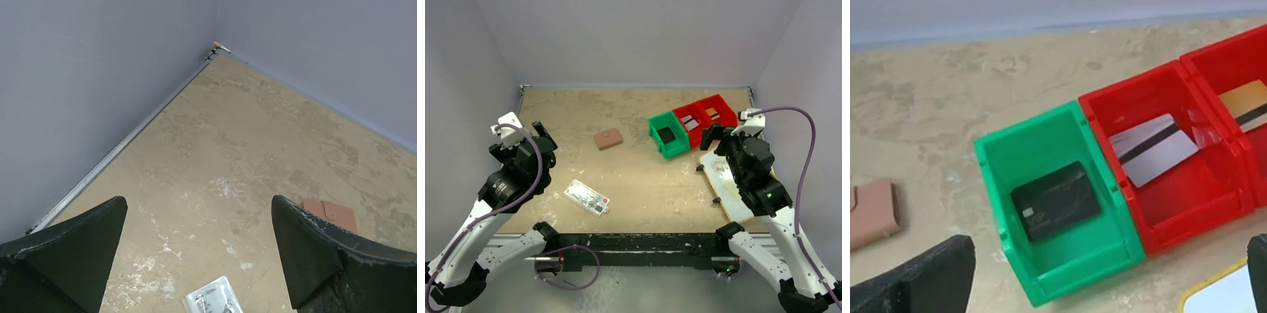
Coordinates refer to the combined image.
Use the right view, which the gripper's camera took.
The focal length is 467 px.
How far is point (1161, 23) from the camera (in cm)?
65.2
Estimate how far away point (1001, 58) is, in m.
0.663
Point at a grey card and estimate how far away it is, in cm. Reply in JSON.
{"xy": [1153, 147], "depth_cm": 54.0}
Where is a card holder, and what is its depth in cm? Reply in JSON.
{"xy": [851, 220], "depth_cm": 53.3}
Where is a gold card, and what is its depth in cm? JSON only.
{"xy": [1252, 104], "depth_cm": 55.4}
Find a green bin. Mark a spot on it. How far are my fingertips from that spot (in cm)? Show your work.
Where the fingertips would meet: pixel (1109, 244), depth ≈ 15.0 cm
Green bin: pixel (1081, 271), depth ≈ 44.7 cm
Ahead = object depth − fingertip depth = 44.7 − 15.0 = 29.7 cm
Right of the fingertips ≈ -3.0 cm
Down from the fingertips ≈ 5.8 cm
Straight-line distance = √(ahead² + right² + down²) = √(29.7² + (-3.0)² + 5.8²) = 30.4 cm
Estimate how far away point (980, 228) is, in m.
0.531
